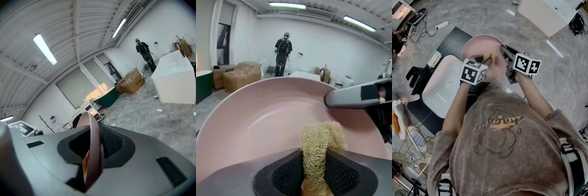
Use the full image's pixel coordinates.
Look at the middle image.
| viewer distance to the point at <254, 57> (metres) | 4.18 |
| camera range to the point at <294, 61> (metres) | 4.12 |
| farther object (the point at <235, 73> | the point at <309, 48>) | point at <309, 48> |
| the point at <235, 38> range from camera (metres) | 2.84 |
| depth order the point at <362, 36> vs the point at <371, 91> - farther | point at <362, 36> |
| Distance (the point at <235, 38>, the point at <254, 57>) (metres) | 1.38 |
